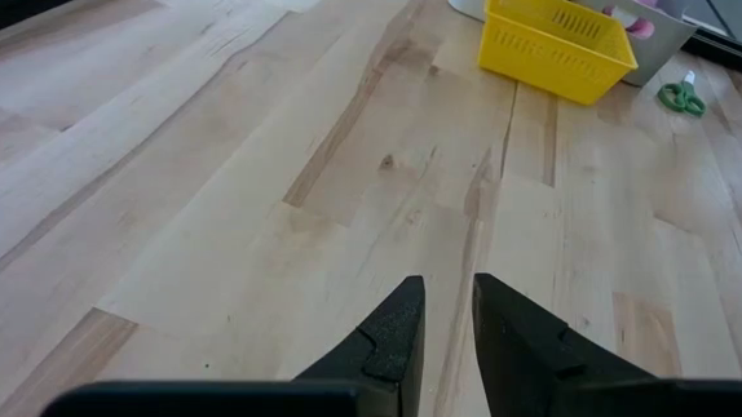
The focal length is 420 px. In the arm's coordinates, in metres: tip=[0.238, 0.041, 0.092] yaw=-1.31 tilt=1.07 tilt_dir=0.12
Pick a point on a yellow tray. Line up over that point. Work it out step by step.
Yellow tray: pixel (555, 44)
Where the gripper would land: (374, 410)
Error right in the picture ≈ 0.141 m
Error up in the picture ≈ 0.313 m
Picture right, in the arm's axes = (cos(yaw), sin(yaw)) = (cos(-1.31), sin(-1.31)) = (0.258, -0.966)
Picture up, in the arm's axes = (-sin(yaw), cos(yaw)) = (0.966, 0.258)
Move = error right · picture right + error up · picture up = 0.141 · (0.258, -0.966) + 0.313 · (0.966, 0.258) = (0.339, -0.055) m
Goal = tip + move = (0.238, 0.041) + (0.339, -0.055) = (0.577, -0.014) m
Distance to move = √(0.339² + (-0.055)²) = 0.343 m
Already lined up (within 0.02 m)? 0.343 ≥ 0.02, so no
